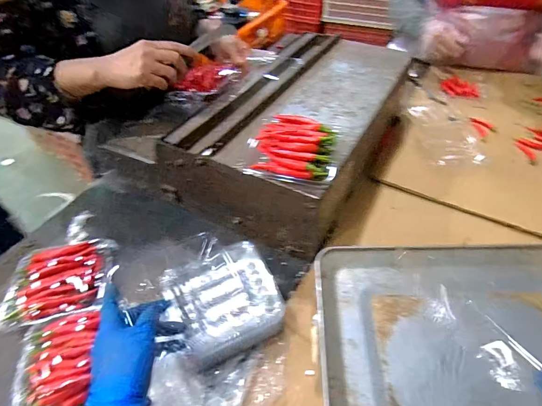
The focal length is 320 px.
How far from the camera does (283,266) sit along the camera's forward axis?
517mm

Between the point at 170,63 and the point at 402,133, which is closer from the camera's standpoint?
the point at 170,63

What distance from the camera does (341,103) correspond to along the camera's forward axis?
553 millimetres

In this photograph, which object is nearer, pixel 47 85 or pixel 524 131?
pixel 47 85

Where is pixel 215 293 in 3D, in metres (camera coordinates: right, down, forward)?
(-0.075, 0.124, 0.451)

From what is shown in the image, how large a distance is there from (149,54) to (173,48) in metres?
0.04

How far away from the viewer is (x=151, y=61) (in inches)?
21.24

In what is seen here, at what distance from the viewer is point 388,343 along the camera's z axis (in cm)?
32.5

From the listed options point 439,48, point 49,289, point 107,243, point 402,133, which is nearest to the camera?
point 49,289

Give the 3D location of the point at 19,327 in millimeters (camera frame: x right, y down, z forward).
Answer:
(-337, 168, 466)

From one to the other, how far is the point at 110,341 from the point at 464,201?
58.1cm

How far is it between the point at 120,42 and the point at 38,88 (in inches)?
6.50

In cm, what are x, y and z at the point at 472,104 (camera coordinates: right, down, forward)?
(50.5, -24.8, 76.1)

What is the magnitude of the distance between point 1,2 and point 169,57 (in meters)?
0.25

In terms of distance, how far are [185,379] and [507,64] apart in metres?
1.05

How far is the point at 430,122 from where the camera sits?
72.8cm

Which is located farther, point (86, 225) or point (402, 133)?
point (402, 133)

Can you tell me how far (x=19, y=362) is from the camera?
44.1cm

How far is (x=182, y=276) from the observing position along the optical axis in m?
0.45

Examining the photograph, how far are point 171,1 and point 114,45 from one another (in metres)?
0.14

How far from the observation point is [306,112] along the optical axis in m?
0.54

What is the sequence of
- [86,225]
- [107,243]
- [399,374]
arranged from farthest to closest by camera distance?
[86,225], [107,243], [399,374]

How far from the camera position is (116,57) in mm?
534
